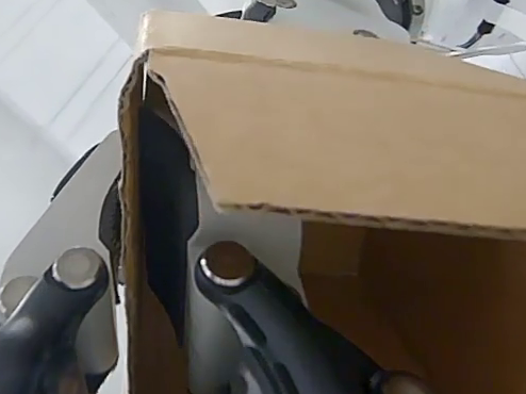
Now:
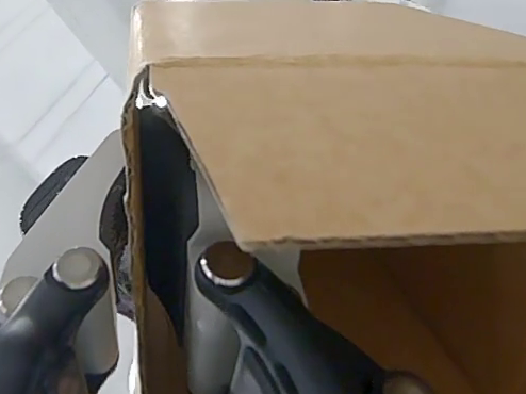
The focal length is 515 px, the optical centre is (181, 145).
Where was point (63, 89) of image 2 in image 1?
[90, 70]
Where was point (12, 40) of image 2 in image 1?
[37, 23]
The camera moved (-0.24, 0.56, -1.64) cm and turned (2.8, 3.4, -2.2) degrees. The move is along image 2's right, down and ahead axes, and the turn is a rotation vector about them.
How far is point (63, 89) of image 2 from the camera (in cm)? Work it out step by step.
In image 1: (90, 70)
Lens distortion: small
Without the rotation = (90, 70) rotated by (-2.8, -3.4, 2.2) degrees = (61, 91)
Shift in x = 61 - 63 = -2 px, too small to triangulate
Depth by eye ~ 306.3 cm
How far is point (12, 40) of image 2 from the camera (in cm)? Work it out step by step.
In image 1: (37, 23)
Lens distortion: small
Without the rotation = (37, 23) rotated by (-2.8, -3.4, 2.2) degrees = (10, 41)
Shift in x = 10 - 12 = -2 px, too small to triangulate
Depth by eye ~ 290.6 cm
